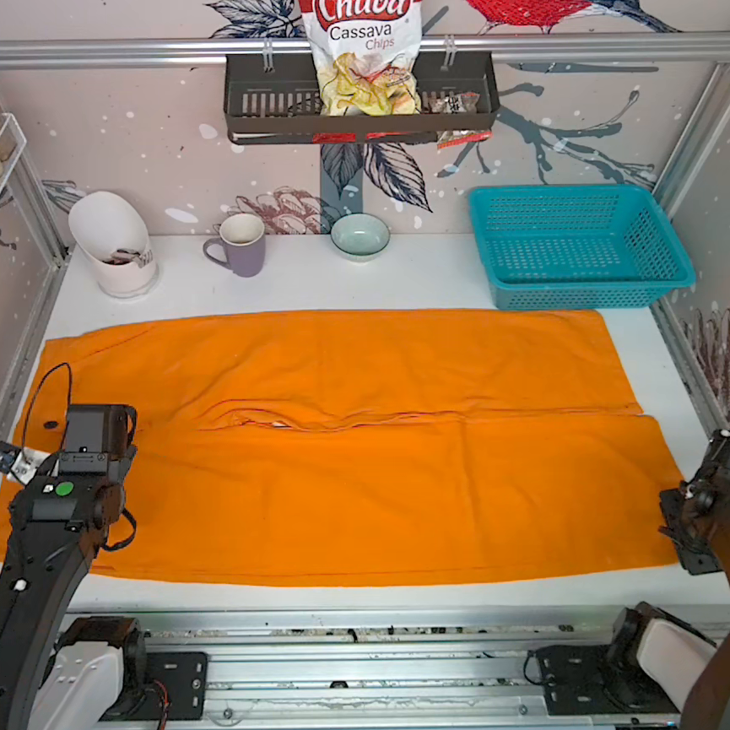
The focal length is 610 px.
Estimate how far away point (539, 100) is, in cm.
106.9
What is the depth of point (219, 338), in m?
1.085
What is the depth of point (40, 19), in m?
0.930
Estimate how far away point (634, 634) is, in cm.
67.9
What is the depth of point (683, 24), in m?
0.949
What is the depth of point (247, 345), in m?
1.076
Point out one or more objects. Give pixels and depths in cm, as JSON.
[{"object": "red cassava chips bag", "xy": [363, 3], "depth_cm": 81.3}, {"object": "white tilted container", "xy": [111, 233], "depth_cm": 109.9}, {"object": "teal plastic basket", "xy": [565, 246], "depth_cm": 123.5}, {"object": "purple mug", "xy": [242, 235], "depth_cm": 117.0}]
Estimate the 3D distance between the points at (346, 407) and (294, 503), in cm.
17.6
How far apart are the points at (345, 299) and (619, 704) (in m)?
0.714
